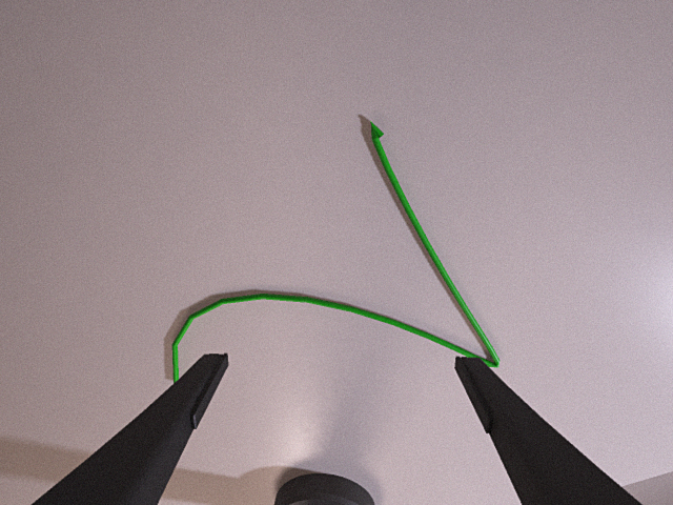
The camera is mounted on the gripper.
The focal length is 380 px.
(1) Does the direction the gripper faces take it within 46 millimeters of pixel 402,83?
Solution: no
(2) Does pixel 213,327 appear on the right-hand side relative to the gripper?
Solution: no
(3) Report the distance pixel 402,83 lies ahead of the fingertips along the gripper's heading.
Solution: about 110 millimeters
